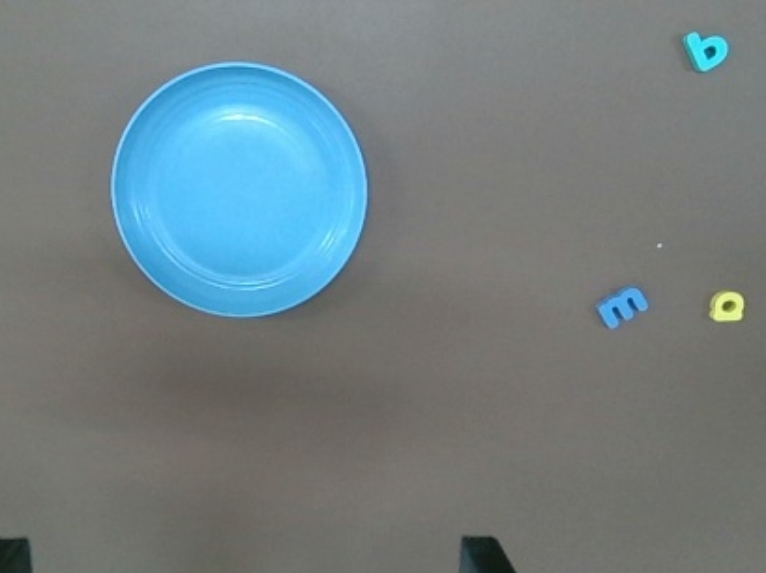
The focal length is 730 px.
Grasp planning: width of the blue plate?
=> 7.7 inches
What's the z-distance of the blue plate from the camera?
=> 22.7 inches
